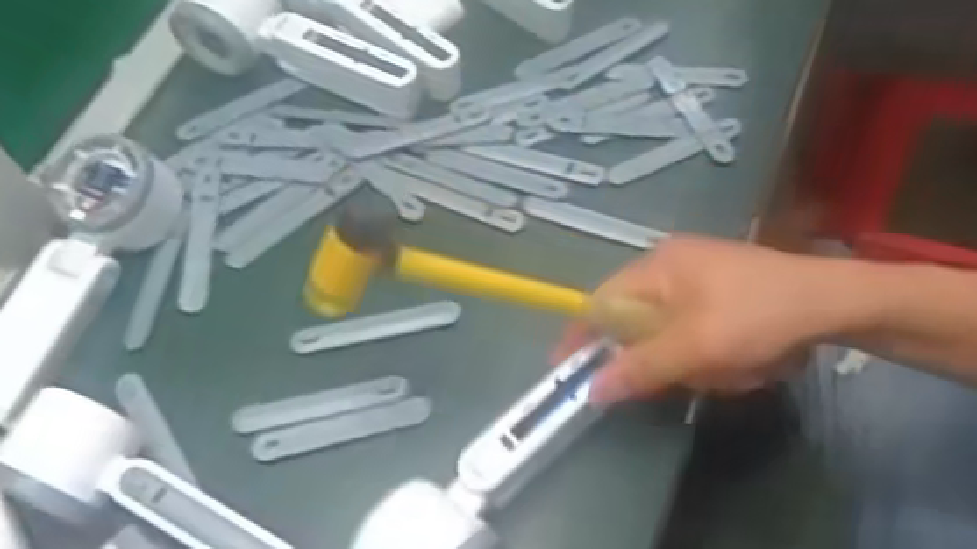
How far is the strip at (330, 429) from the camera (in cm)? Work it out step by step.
Edges: (250, 452), (432, 406)
Physical size ≈ 10.1 cm
Apparent size = √((432 − 250)² + (452 − 406)²) = 188 px
Focal length ≈ 980 px
Distance from the camera = focal length × physical size / apparent size = 980 × 10.1 / 188 = 52.6 cm
